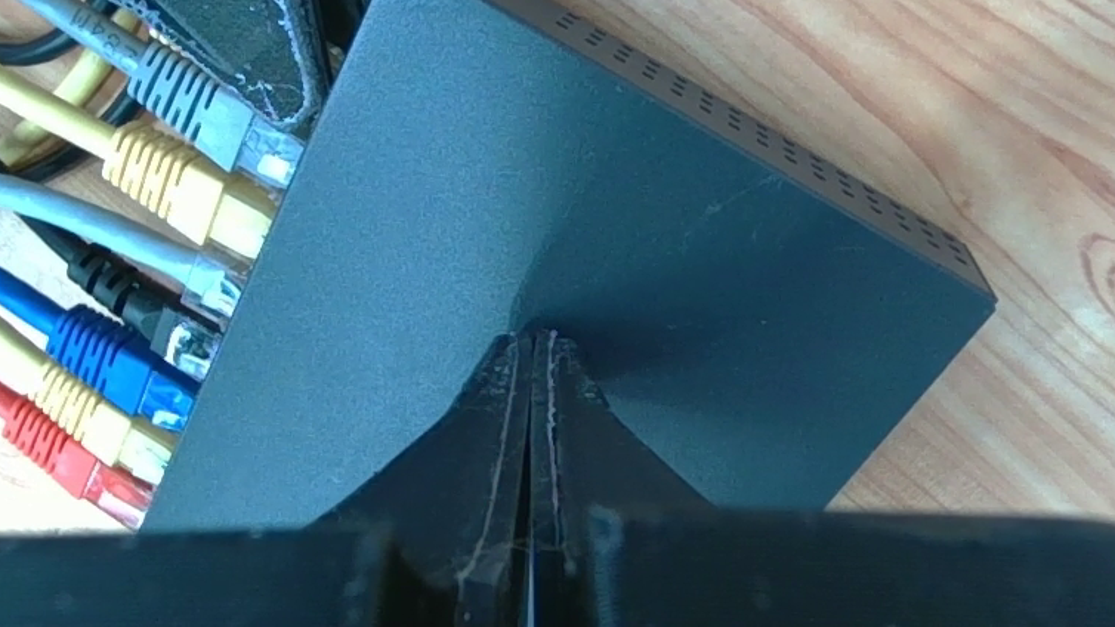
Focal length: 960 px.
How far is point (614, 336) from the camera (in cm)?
14.6
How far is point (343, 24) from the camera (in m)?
0.150
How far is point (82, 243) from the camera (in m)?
0.186
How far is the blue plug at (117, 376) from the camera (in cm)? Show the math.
Physical span ≈ 1.4 cm
Edge pixels: (102, 397), (145, 339)
Span in pixels = √((145 - 102)² + (397 - 339)²) = 72 px
Distance = focal length · physical span / span in pixels = 960 · 1.4 / 72 = 18.7 cm
